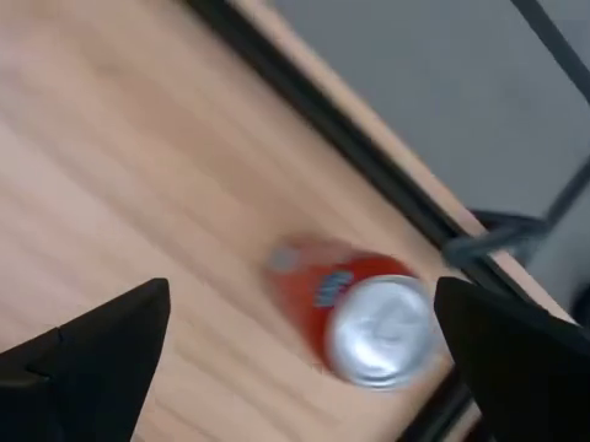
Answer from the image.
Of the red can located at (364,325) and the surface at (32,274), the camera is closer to the red can located at (364,325).
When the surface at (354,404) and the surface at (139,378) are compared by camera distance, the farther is the surface at (354,404).
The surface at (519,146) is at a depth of 116.9 cm.
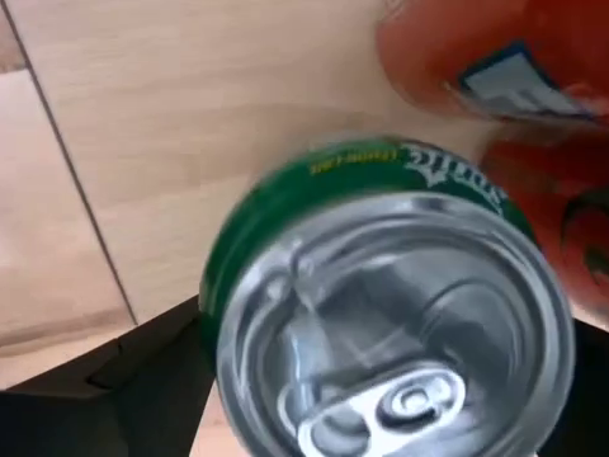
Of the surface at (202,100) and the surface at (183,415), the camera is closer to the surface at (183,415).
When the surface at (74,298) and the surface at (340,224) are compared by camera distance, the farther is the surface at (74,298).
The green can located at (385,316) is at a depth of 6.6 cm.
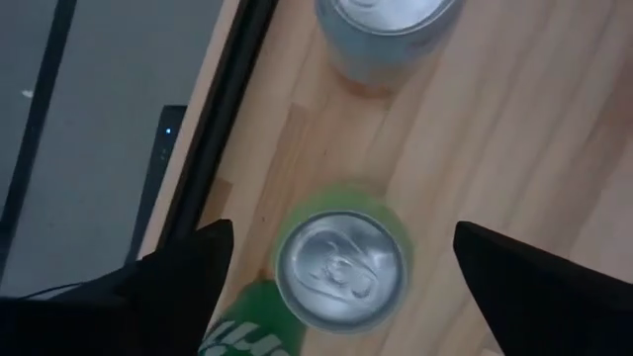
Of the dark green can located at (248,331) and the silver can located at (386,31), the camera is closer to the silver can.
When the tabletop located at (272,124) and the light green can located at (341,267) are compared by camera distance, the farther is the tabletop.
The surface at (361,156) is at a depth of 24.3 cm.
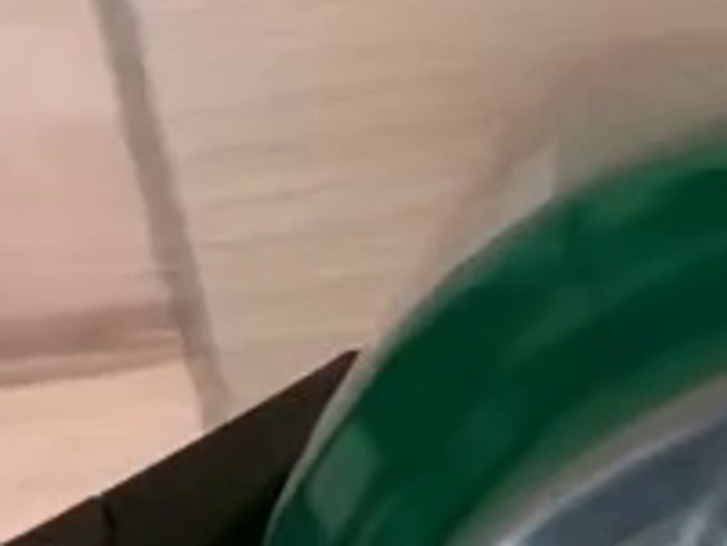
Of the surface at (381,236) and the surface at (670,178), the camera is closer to the surface at (670,178).
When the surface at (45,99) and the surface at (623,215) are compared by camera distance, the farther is the surface at (45,99).
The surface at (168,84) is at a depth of 17.1 cm.
